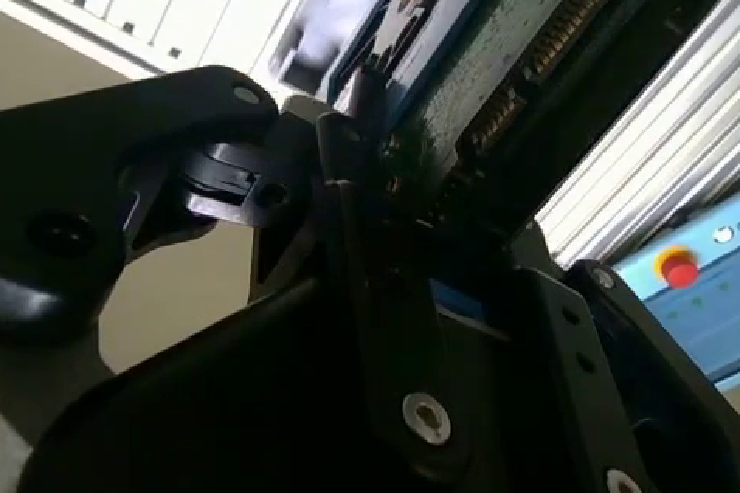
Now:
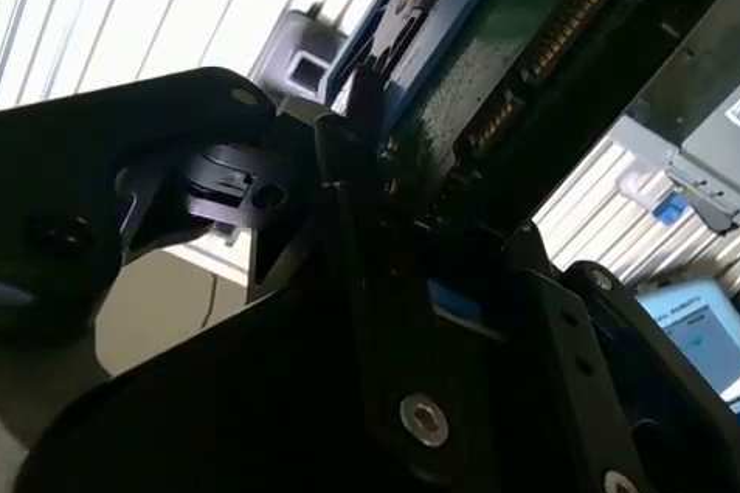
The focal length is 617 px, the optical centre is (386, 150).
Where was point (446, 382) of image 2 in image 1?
on the gripper
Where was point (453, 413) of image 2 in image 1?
on the gripper
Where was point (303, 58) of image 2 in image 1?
out of view
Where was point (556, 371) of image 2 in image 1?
on the gripper
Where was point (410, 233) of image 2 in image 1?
on the gripper
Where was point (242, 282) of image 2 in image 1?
hidden
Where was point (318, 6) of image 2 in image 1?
out of view
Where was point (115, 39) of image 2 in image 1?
out of view
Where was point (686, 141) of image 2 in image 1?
out of view
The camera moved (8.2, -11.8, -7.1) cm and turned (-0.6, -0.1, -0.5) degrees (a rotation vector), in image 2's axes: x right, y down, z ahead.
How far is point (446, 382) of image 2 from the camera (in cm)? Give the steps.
Match in image 1: it moves with the camera, so can't triangulate
Depth by eye ~ 7.3 cm
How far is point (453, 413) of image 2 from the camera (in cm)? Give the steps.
Match in image 1: it moves with the camera, so can't triangulate
Depth by eye ~ 6.9 cm
